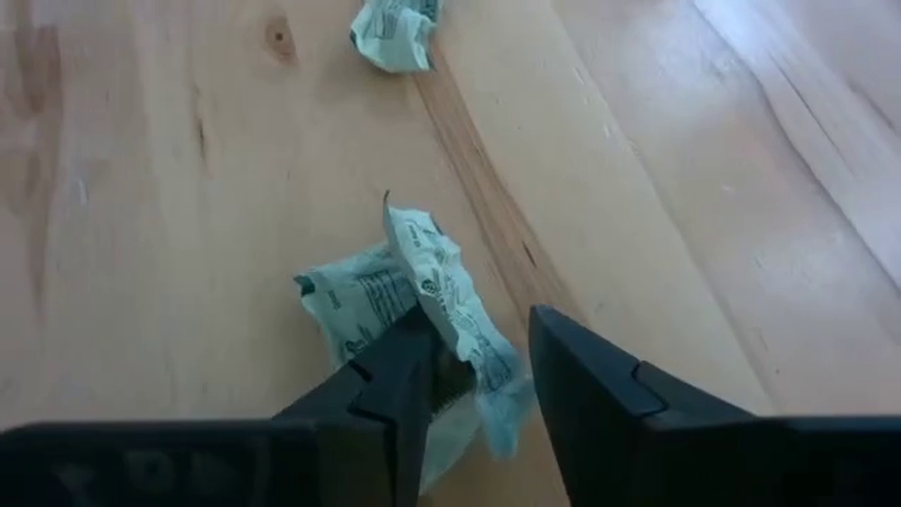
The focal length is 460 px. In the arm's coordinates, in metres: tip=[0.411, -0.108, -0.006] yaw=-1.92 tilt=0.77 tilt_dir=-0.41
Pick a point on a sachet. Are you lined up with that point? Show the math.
Sachet: pixel (408, 304)
Going straight down, the gripper lands at: (490, 329)
Error right in the image ≈ -0.019 m
Error up in the image ≈ 0.004 m
Image right, in the arm's axes = (cos(yaw), sin(yaw)) = (cos(-1.92), sin(-1.92)) = (-0.342, -0.940)
Image up, in the arm's axes = (-sin(yaw), cos(yaw)) = (0.940, -0.342)
Move = error right × image right + error up × image up = -0.019 × (-0.342, -0.940) + 0.004 × (0.940, -0.342) = (0.010, 0.016) m
Target = tip + move = (0.411, -0.108) + (0.010, 0.016) = (0.421, -0.092) m
Distance to move = √(0.010² + 0.016²) = 0.019 m
Lined up (within 0.02 m)? 0.019 < 0.02, so yes
